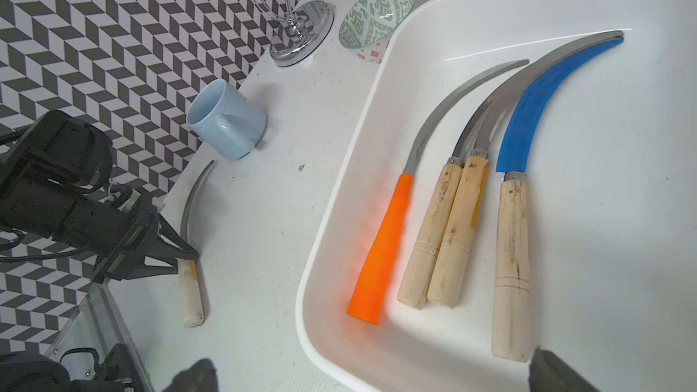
Q: If you trim the photo inward from its left edge, which gets cut off first, the grey-bladed sickle at [482, 77] or the orange-handled sickle at [365, 304]?
A: the orange-handled sickle
Q: If something is placed just left of the grey-bladed sickle at [482, 77] in the picture, is it on the side of the grey-bladed sickle at [482, 77] that faces the orange-handled sickle at [365, 304]?
A: yes
Q: If you read the image row by row starting at the top edge, which of the grey-bladed sickle at [482, 77] or the blue-bladed sickle at [510, 333] comes up first?
A: the grey-bladed sickle
Q: Comparing closeness to the camera, which of these claims is a mistake: the grey-bladed sickle at [482, 77] is nearer or the blue-bladed sickle at [510, 333] is nearer?
A: the grey-bladed sickle is nearer
Q: Pulling the blue-bladed sickle at [510, 333] to centre it in the picture: is the trailing edge its left or right side?
A: right
Q: From the camera's view, which way should the gripper move to reach the blue-bladed sickle at [510, 333]: right or left?
A: right
